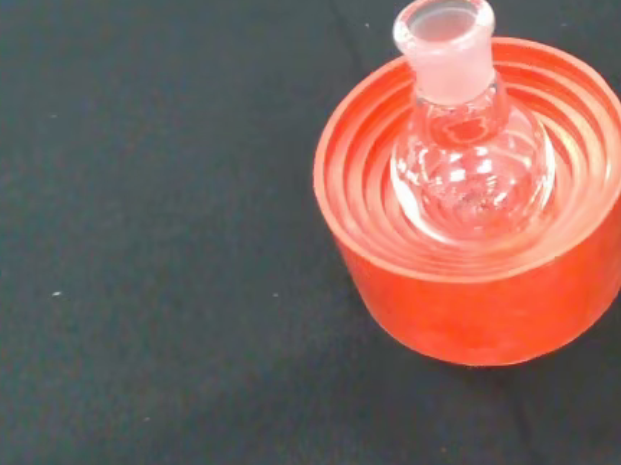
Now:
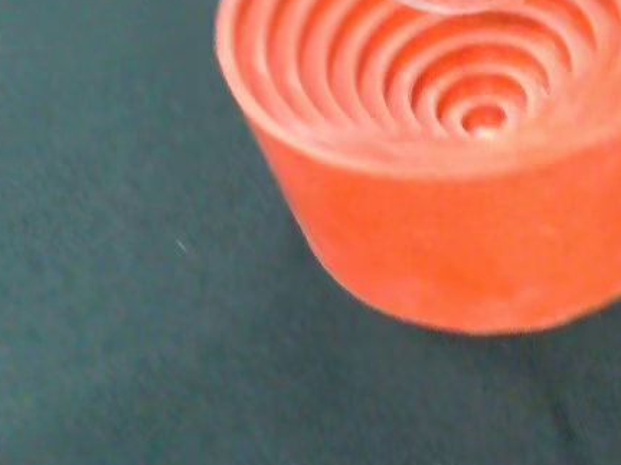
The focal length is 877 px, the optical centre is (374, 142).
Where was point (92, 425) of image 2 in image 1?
[222, 416]
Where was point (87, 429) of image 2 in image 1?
[219, 419]
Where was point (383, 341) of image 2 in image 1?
[411, 369]
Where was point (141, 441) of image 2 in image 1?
[255, 427]
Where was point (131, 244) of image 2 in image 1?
[241, 293]
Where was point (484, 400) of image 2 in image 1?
[475, 410]
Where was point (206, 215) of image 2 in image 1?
[291, 274]
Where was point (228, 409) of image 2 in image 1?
[310, 409]
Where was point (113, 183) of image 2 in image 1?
[225, 248]
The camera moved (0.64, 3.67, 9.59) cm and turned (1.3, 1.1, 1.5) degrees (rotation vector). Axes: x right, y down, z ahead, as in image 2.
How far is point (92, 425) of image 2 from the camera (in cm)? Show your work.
Match in image 1: (222, 416)
Lens distortion: small
Corrected for the turn = (222, 416) rotated by (-1.3, -1.1, -1.5) degrees = (211, 443)
Shift in x = 211 - 92 = 119 px
Pixels from centre = 211 - 374 = -163 px
Depth = (focal length · move right - pixels from centre · move ahead) / shift = (877 · 0.64 - (-163) · 9.59) / 119 = (561.28 - (-1563.17)) / 119 = 2124.45 / 119 = 17.9 cm
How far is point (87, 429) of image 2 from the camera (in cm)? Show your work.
Match in image 1: (219, 419)
Lens distortion: small
Corrected for the turn = (219, 419) rotated by (-1.3, -1.1, -1.5) degrees = (208, 446)
Shift in x = 208 - 87 = 121 px
Pixels from centre = 208 - 374 = -166 px
Depth = (focal length · move right - pixels from centre · move ahead) / shift = (877 · 0.64 - (-166) · 9.59) / 121 = (561.28 - (-1591.94)) / 121 = 2153.22 / 121 = 17.8 cm
